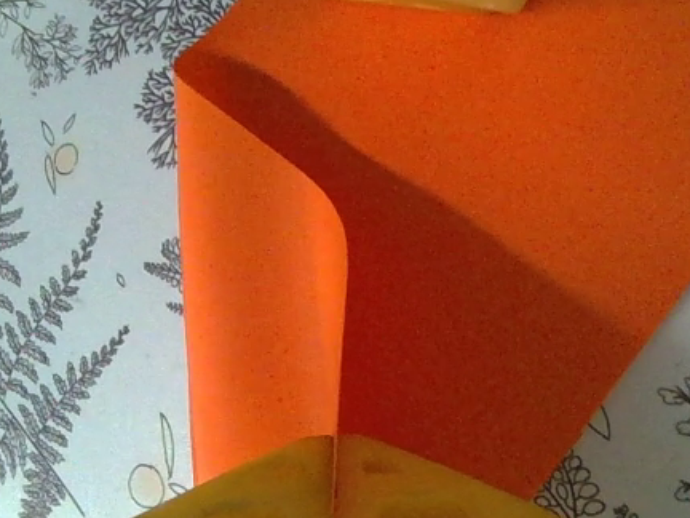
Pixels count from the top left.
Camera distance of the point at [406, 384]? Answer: Roughly 10.1 cm from the viewpoint.
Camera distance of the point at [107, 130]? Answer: Roughly 13.6 cm from the viewpoint.
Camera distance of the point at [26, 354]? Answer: Roughly 13.5 cm from the viewpoint.
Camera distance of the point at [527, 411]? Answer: Roughly 9.5 cm from the viewpoint.
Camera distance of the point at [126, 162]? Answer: Roughly 13.3 cm from the viewpoint.
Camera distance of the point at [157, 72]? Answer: Roughly 13.3 cm from the viewpoint.
